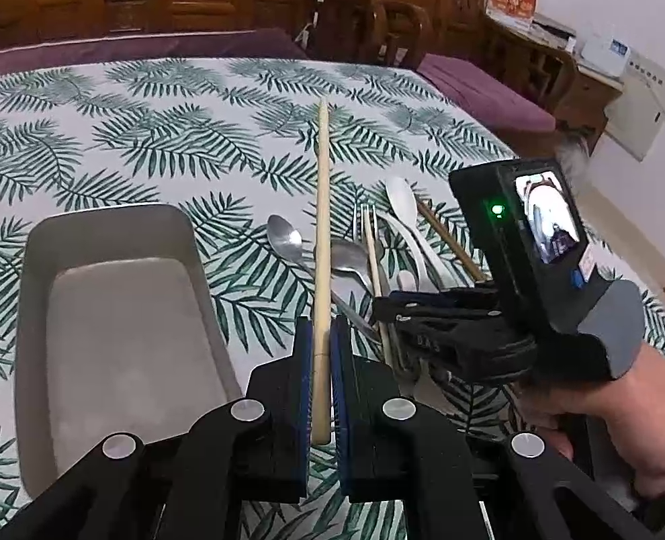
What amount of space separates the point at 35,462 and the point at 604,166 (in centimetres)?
213.5

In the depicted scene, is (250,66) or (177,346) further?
(250,66)

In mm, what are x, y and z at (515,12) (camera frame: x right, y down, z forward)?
(850, -1143, 1475)

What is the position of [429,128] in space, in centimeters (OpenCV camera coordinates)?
(15.5, -22.1, 61.3)

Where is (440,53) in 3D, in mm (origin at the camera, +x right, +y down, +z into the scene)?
(450, -874, 1481)

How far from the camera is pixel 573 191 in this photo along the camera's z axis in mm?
1707

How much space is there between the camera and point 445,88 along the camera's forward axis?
104.0 cm

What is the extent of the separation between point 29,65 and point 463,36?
5.241 feet

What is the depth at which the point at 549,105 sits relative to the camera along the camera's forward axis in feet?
4.12

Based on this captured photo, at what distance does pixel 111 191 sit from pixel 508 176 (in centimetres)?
35.1

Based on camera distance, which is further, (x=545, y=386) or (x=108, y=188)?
(x=108, y=188)

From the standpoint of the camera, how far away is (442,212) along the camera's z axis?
452 millimetres

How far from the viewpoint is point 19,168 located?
1.138 feet

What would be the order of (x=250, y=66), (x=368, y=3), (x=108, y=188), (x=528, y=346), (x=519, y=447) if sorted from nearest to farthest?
(x=519, y=447) → (x=528, y=346) → (x=108, y=188) → (x=250, y=66) → (x=368, y=3)

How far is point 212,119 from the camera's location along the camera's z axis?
0.49 meters

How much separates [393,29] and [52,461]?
1.11 metres

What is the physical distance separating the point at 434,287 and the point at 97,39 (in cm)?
118.9

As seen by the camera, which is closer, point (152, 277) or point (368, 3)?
point (152, 277)

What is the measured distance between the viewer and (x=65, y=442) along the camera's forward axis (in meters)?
0.20

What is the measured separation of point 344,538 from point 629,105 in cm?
200.0

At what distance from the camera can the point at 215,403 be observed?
9.64 inches

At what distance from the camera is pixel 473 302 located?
0.27 m

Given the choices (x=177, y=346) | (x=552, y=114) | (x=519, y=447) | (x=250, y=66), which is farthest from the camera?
(x=552, y=114)
